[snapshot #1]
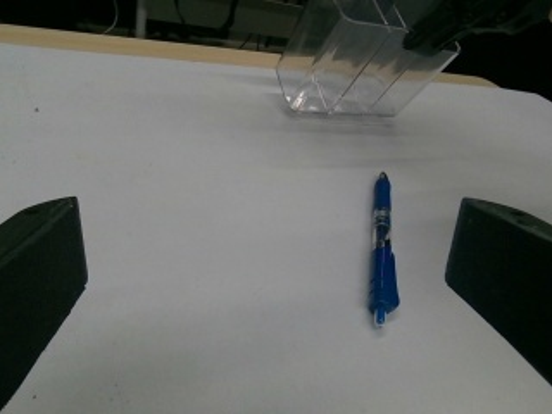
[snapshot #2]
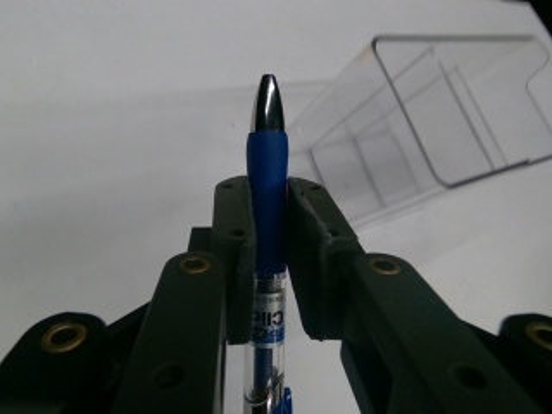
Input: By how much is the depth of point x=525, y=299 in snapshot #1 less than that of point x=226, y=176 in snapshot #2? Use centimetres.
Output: 12.0 cm
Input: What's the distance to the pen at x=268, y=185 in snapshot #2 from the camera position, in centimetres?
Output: 9.2 cm
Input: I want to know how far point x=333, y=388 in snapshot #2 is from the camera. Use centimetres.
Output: 19.1 cm
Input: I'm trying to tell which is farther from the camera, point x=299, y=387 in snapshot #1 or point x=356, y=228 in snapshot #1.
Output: Point x=356, y=228 in snapshot #1
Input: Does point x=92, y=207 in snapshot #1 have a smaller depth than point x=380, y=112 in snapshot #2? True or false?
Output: True
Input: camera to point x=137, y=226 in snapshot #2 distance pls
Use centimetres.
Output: 17.1 cm
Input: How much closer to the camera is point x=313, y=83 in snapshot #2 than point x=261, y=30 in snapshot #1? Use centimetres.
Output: 138.1 cm
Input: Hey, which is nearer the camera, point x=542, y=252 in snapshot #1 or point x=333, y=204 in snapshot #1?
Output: Point x=542, y=252 in snapshot #1
